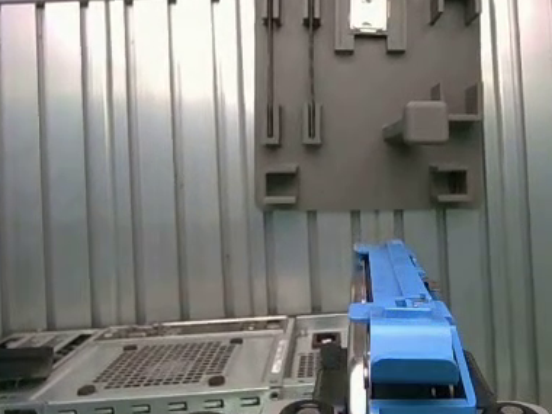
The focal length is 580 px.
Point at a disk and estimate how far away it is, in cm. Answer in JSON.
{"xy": [403, 350], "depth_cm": 11.9}
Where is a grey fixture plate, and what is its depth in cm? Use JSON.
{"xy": [366, 89], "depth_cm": 52.7}
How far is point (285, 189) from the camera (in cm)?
49.9
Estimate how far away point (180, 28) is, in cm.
53.0
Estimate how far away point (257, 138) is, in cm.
51.7
